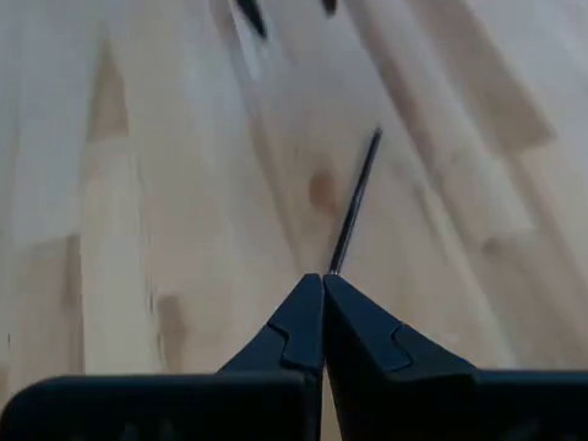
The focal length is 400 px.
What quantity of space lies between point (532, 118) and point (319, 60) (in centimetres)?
15.1

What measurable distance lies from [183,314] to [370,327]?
6.81 inches

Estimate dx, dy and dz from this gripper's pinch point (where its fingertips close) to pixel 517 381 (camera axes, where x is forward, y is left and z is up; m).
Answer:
(-0.074, -0.011, 0.004)

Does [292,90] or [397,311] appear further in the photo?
[292,90]

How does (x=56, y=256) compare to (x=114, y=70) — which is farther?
(x=114, y=70)

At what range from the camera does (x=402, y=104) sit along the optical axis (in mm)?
272

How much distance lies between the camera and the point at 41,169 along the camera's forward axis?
275mm

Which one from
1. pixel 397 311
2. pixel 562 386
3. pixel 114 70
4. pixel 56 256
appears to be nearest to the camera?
pixel 562 386

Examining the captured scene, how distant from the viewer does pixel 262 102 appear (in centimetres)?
28.3

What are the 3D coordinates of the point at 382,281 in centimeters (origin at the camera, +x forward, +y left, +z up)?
(22.3, -5.0, -3.4)

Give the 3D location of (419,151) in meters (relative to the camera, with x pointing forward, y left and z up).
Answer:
(0.256, -0.081, 0.044)

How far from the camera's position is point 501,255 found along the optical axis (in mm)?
223

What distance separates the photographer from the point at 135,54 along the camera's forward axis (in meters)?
0.314

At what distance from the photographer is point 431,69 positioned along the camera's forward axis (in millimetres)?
283

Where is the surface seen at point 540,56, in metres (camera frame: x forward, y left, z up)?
(0.279, -0.174, 0.115)

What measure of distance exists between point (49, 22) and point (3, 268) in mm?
226

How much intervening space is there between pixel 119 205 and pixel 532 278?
252 mm

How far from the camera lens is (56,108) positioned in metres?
0.298

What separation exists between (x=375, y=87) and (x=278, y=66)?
0.242 feet

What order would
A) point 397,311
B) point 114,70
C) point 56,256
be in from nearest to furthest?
point 397,311, point 56,256, point 114,70

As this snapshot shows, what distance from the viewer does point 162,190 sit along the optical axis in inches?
10.22

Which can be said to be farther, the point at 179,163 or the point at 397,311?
the point at 179,163

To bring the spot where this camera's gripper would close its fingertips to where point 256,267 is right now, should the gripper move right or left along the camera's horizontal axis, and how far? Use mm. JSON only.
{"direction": "left", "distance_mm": 31}

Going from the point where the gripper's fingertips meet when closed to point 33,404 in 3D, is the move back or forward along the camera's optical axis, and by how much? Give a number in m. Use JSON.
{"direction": "back", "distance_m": 0.075}

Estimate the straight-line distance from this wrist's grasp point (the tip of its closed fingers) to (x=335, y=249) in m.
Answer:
0.125

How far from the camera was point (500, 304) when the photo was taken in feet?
0.698
